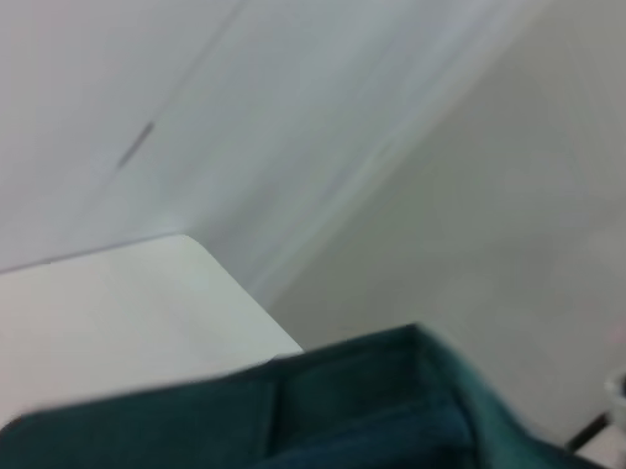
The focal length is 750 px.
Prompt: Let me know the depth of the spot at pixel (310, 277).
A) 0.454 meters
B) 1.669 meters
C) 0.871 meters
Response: B) 1.669 meters

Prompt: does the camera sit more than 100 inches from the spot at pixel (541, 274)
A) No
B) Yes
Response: A) No

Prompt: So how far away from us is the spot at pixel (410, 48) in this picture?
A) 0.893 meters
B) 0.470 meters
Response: A) 0.893 meters

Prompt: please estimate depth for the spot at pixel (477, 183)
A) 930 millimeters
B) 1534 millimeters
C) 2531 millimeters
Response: B) 1534 millimeters

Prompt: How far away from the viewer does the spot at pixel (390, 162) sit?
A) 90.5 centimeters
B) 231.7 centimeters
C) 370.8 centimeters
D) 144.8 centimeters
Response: D) 144.8 centimeters

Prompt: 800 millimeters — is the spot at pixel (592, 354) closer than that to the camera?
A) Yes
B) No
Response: B) No

